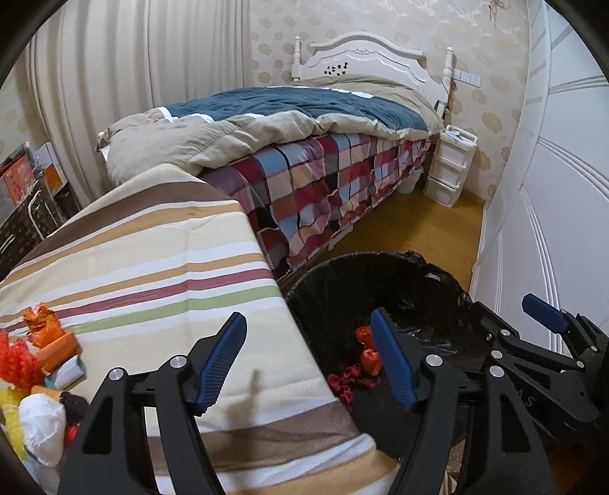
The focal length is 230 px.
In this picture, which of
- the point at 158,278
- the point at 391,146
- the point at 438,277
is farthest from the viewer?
the point at 391,146

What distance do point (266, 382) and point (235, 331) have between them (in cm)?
4.6

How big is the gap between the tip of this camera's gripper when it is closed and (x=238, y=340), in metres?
0.041

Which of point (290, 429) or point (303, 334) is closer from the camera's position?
point (290, 429)

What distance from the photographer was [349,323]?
32.2cm

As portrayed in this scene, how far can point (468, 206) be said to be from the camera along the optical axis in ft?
5.044

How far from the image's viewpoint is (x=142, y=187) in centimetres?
23.7

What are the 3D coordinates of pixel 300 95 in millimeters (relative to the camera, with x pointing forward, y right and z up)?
(1023, -31, 849)

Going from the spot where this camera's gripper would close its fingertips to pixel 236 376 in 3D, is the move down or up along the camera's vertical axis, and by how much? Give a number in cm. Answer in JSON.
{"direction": "down", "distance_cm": 3.9}

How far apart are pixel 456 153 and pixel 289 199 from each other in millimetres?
1415

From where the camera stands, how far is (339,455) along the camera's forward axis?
0.302 feet

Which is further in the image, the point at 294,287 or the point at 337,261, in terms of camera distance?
the point at 337,261

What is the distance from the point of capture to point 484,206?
153.2cm

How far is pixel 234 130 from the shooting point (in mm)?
373

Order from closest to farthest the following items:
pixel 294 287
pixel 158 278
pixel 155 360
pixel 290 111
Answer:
1. pixel 155 360
2. pixel 158 278
3. pixel 294 287
4. pixel 290 111

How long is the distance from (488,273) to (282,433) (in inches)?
40.13

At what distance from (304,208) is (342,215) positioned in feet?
0.730

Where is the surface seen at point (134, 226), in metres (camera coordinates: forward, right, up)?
(0.223, -0.204, 0.035)

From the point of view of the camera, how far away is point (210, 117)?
0.508m

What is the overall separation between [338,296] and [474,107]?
1934mm

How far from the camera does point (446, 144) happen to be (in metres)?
1.262

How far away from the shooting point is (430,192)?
5.015 feet

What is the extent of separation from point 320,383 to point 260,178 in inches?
15.61

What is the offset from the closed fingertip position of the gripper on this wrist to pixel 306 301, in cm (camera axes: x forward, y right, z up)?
(14.1, 0.1, -1.8)

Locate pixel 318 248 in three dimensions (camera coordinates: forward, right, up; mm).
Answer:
(725, 39, 24)

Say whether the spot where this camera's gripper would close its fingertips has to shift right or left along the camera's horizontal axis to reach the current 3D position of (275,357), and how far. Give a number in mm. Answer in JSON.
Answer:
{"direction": "left", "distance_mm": 19}

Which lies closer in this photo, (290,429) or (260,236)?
(290,429)
